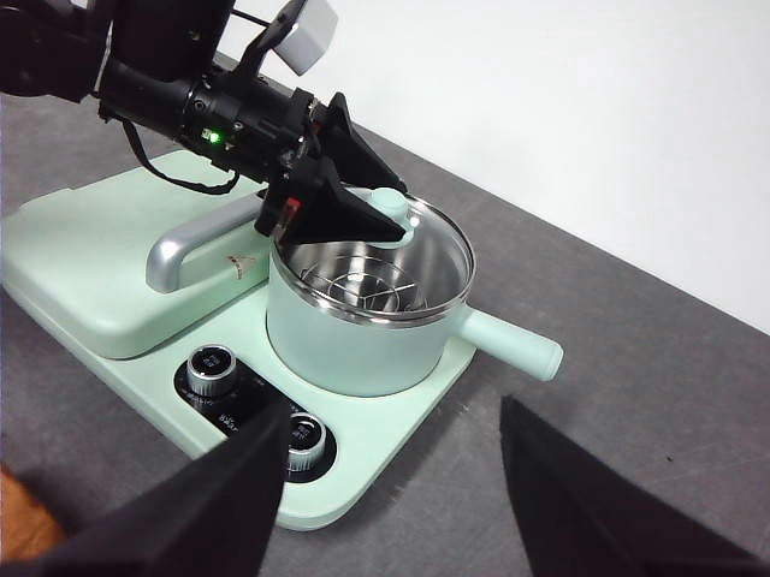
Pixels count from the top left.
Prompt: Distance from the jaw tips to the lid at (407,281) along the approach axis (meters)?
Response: 0.334 meters

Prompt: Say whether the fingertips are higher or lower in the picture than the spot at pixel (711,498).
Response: higher

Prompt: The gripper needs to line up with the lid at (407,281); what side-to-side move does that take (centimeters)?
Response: right: 1.1 centimeters

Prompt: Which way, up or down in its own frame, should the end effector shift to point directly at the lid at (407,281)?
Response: down

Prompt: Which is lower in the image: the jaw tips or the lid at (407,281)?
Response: the jaw tips

